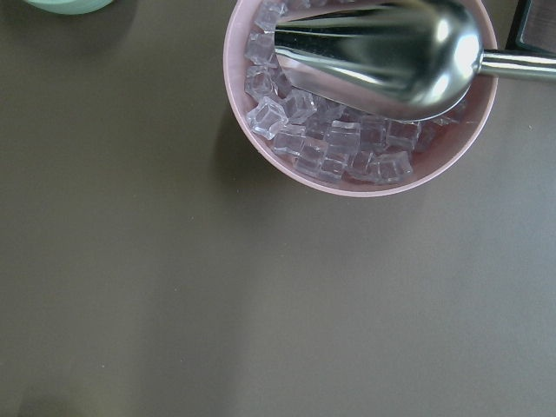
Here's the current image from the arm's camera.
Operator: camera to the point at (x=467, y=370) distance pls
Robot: 36.7 centimetres
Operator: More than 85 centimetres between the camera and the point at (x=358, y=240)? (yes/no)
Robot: No
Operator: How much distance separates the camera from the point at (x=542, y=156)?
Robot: 38.2 centimetres
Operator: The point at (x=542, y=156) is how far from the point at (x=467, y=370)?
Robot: 21.3 centimetres
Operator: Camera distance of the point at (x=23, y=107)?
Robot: 38.4 centimetres
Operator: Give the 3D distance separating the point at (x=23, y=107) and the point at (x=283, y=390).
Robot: 36.3 centimetres
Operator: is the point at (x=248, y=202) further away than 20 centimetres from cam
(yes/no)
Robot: Yes
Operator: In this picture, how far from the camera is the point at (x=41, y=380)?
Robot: 36.6 centimetres
